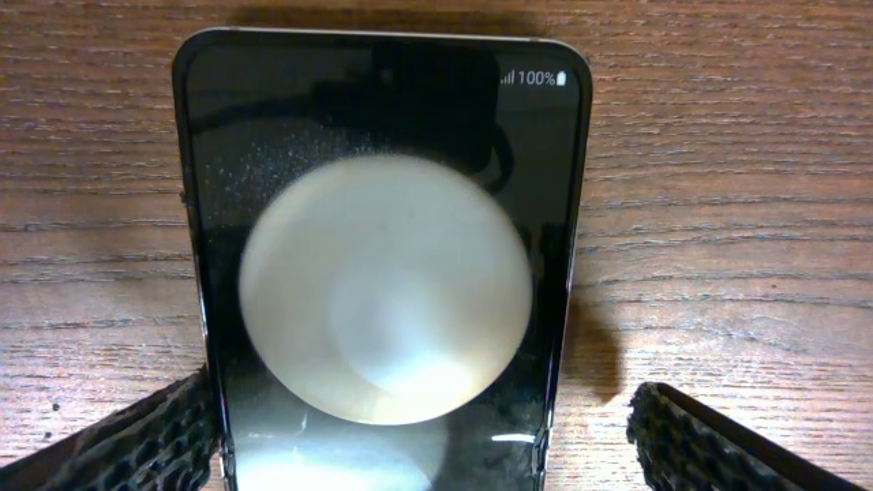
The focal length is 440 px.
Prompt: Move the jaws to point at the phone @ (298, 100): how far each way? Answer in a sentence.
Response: Aiming the tool tip at the phone without moving forward requires 0.023 meters left and 0.061 meters up.

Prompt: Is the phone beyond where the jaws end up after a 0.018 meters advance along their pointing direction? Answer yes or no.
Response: No

